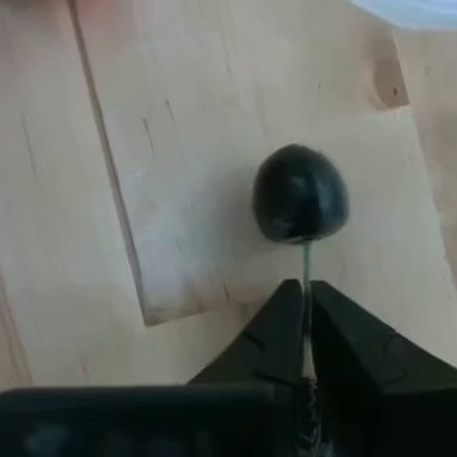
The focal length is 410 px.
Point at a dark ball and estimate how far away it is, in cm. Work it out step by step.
Location: (302, 194)
Edge pixels: (278, 152), (316, 239)
Apparent size = √((316 − 278)² + (239 − 152)²) = 95 px
Physical size ≈ 2.5 cm
Depth = focal length × physical size / apparent size = 410 × 2.5 / 95 = 10.8 cm
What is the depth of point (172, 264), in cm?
11.3
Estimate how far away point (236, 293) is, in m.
0.115
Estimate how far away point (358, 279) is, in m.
0.117
